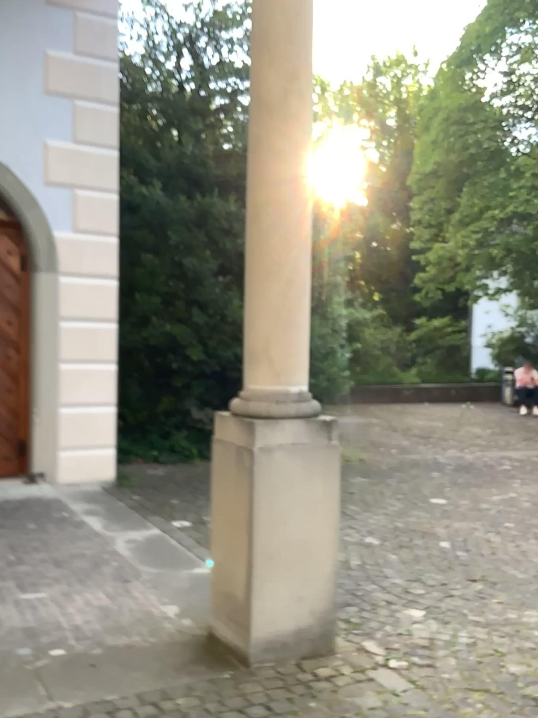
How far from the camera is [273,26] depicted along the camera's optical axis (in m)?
3.03

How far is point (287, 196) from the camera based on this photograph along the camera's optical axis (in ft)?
9.92

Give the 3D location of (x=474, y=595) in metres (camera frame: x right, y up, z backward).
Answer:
(1.12, -1.28, -4.03)

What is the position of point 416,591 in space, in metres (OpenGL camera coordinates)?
(0.79, -1.26, -4.02)

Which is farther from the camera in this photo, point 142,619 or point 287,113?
point 142,619

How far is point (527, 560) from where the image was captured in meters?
4.75

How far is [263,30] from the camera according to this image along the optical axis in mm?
3060

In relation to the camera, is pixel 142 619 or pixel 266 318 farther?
pixel 142 619

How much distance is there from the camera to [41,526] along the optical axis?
4.68 m

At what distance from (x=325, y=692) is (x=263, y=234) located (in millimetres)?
1773

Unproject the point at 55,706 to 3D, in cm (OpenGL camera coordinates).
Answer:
(-73, -118, -254)

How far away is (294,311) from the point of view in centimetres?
307

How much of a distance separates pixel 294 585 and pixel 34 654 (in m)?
1.06

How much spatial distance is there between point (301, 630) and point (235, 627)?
11.0 inches

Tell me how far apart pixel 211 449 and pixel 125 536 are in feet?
5.67

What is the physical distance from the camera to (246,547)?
9.77ft

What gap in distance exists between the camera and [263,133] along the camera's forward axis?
3.04 meters

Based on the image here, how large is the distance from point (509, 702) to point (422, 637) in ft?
2.05

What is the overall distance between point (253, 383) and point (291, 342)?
0.23 meters

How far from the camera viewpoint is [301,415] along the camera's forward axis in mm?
3045
